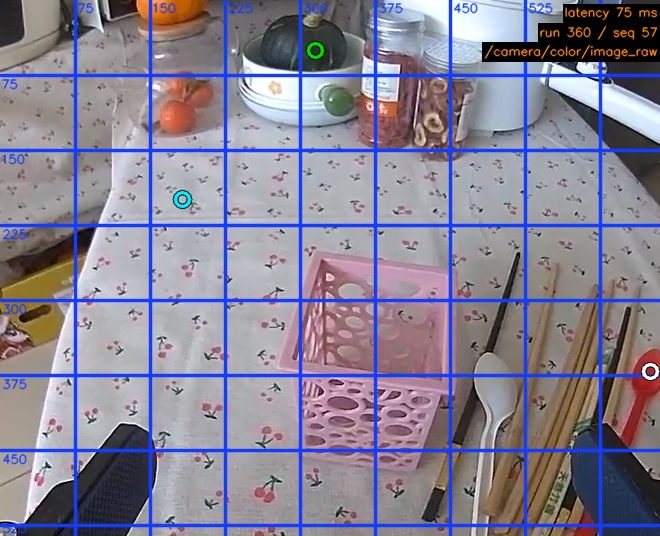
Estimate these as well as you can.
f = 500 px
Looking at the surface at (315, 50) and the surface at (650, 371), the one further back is the surface at (315, 50).
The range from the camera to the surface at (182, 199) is 45.8 cm.
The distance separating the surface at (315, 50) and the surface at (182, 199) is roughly 22.5 cm.
